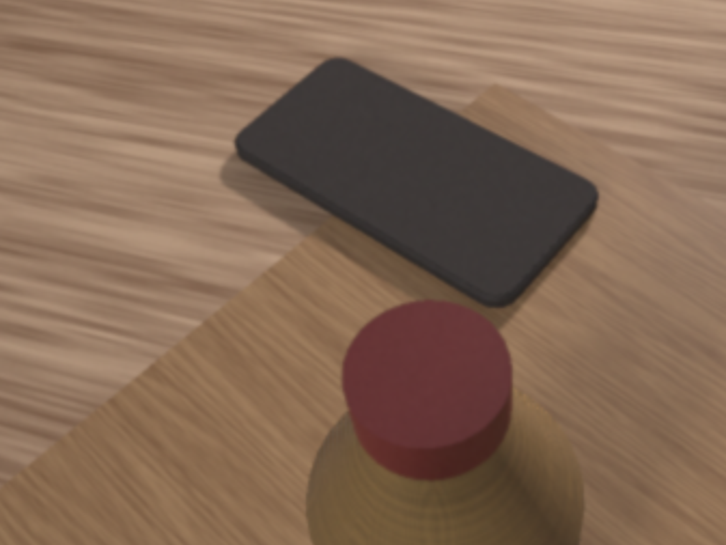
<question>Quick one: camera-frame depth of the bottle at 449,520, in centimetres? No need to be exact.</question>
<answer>around 17 cm</answer>
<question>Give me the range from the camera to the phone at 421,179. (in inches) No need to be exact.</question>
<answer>around 16 in</answer>
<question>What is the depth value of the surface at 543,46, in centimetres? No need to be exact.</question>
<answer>around 47 cm</answer>
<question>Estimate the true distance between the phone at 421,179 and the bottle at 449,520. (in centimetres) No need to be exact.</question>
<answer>around 25 cm</answer>
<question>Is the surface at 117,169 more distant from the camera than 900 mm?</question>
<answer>no</answer>
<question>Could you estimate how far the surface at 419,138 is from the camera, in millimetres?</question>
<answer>around 425 mm</answer>
